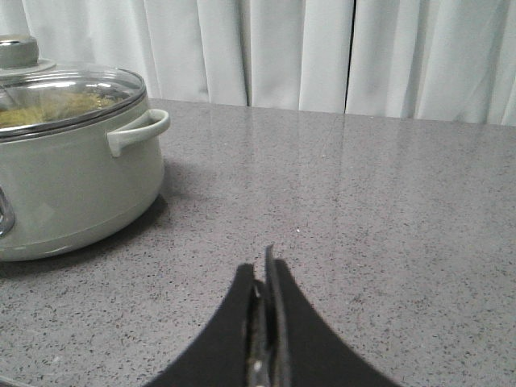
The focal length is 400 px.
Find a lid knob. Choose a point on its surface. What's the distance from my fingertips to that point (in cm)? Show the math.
Where the fingertips would meet: pixel (265, 293), depth ~ 11.7 cm
Lid knob: pixel (18, 48), depth ~ 44.6 cm
Forward = object depth - fingertip depth = 44.6 - 11.7 = 32.9 cm
Right of the fingertips ~ -26.6 cm
Down from the fingertips ~ -18.3 cm
Straight-line distance = sqrt(forward**2 + right**2 + down**2) = sqrt(32.9**2 + (-26.6)**2 + (-18.3)**2) = 46.1 cm
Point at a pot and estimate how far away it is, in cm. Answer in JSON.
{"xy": [81, 160], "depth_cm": 35.3}
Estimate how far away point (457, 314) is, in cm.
32.6
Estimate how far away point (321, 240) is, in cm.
41.5
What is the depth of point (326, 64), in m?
0.731
